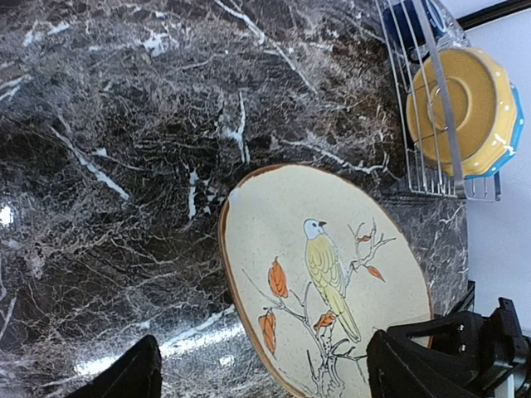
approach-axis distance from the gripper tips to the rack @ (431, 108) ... 30.9 centimeters
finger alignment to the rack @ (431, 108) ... 24.7 centimeters right, 6.8 centimeters up
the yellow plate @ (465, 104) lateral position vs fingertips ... 27.0 centimeters right
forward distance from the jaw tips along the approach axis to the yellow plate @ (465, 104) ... 25.9 centimeters
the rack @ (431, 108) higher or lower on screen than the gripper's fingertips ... higher
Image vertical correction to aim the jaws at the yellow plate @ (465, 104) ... up
